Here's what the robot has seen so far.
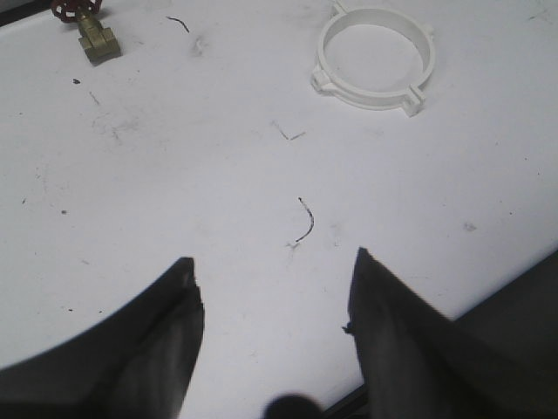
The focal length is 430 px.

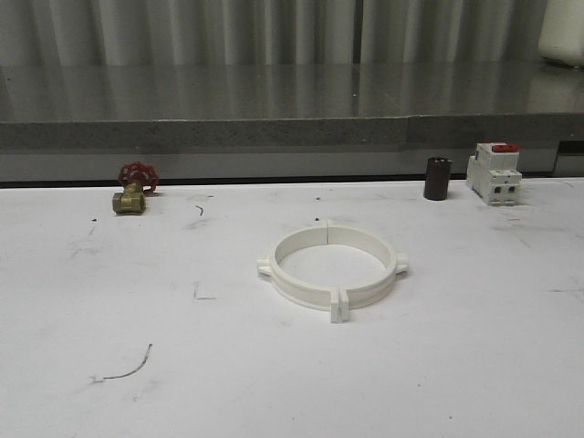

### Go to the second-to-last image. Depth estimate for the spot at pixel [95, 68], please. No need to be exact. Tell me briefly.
About 44 centimeters from the camera.

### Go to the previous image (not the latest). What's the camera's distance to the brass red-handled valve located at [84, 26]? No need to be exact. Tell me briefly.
43 centimeters from the camera.

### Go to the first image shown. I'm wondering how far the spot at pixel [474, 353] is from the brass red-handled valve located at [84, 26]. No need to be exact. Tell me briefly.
Best guess: 47 centimeters.

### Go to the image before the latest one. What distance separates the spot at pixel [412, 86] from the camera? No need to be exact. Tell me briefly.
It's roughly 41 centimeters from the lens.

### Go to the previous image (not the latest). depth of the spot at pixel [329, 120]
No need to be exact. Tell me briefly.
It's 42 centimeters away.

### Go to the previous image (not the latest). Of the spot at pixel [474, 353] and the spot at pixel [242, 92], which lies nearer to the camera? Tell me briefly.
The spot at pixel [474, 353] is in front.

